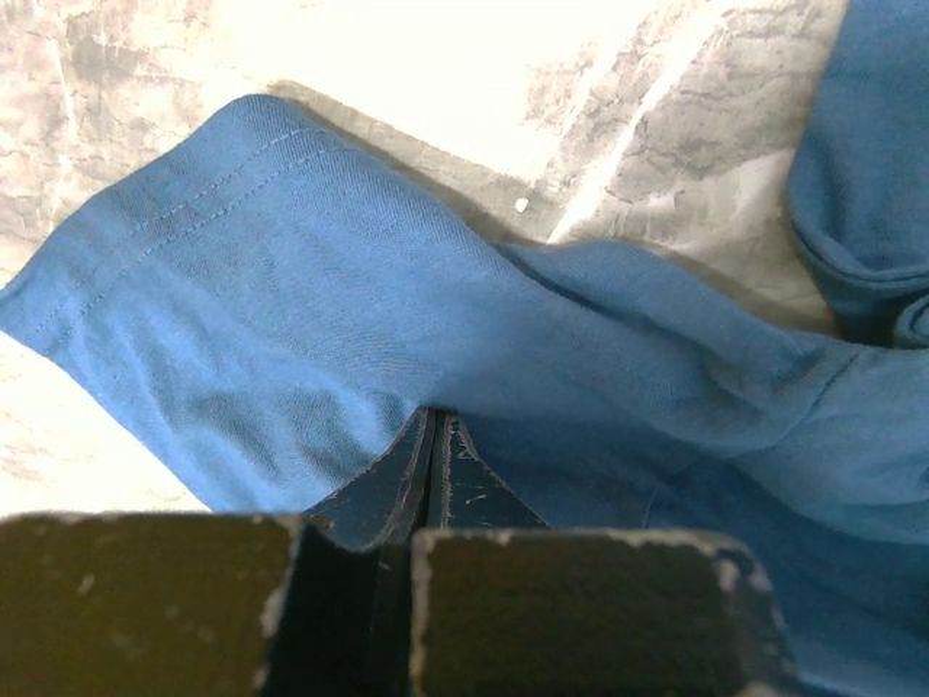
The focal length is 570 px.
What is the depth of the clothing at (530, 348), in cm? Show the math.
Actual size ≈ 22.5 cm
Edge pixels: (34, 348), (919, 348)
Size in pixels = 919 - 34 = 885 px
Depth = focal length × actual size / size in pixels = 570 × 22.5 / 885 = 14.5 cm
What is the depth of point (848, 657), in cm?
13.1
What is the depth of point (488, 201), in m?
0.125
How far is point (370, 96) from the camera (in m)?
0.120
